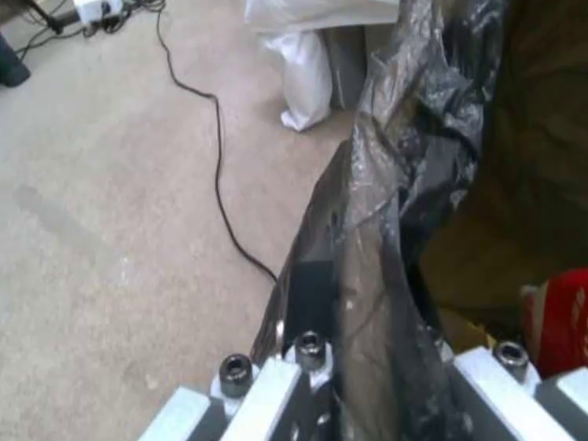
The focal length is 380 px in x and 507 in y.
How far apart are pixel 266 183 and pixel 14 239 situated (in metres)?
0.62

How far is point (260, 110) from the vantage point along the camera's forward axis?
3.490 ft

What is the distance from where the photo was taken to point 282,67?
92.1cm

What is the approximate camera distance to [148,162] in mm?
1026

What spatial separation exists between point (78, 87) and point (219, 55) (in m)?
0.50

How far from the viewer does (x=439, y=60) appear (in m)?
0.13

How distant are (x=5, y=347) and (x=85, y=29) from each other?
48.77 inches

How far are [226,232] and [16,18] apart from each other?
172.3cm

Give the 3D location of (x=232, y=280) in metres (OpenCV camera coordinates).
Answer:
(-0.117, 0.086, 0.746)

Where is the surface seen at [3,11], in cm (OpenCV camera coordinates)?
(-135.6, -73.3, 188.3)

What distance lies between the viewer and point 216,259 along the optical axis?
0.78 m

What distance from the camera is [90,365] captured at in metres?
0.70

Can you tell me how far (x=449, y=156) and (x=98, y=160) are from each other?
1.12m

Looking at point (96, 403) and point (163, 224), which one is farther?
point (163, 224)

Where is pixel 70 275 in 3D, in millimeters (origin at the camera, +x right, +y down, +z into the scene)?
(-475, 88, 839)

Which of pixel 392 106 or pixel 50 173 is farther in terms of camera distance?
pixel 50 173

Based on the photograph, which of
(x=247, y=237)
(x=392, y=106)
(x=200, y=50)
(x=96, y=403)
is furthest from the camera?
(x=200, y=50)

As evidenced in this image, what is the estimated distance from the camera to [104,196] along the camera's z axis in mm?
975

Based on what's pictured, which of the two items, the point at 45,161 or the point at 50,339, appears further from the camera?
the point at 45,161

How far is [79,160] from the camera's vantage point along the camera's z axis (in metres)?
1.09

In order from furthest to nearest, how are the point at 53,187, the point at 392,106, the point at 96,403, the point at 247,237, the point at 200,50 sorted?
the point at 200,50 > the point at 53,187 > the point at 247,237 > the point at 96,403 > the point at 392,106

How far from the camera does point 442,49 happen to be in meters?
0.13

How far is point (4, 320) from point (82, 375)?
9.79 inches
